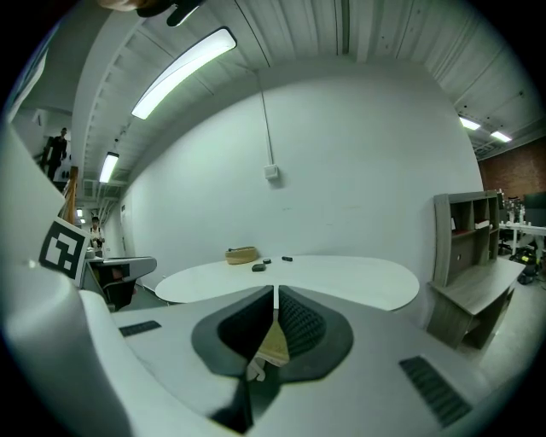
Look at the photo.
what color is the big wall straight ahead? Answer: The wall is white.
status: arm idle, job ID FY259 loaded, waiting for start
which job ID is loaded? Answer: Job ID FY259
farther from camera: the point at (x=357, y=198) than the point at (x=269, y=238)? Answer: No
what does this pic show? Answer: A wide-angle gripper view of a rounded table with a few items on it, in a room that looks like an office or lab.
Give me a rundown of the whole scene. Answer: Fisheye view of an indoor workspace with a dark gripper at the bottom and a white oval table in front of a plain wall. A tan basket-like item and a couple of small dark objects sit on the table. There's a greyish desk with shelves on the right, a black-and-white square marker on the left, and strip lights on the ceiling.
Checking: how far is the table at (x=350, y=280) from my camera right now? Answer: Around 41.6 cm.
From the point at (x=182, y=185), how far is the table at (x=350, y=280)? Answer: 163.2 cm or so.
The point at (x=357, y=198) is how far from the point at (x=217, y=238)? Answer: Around 110.2 cm, point to point.
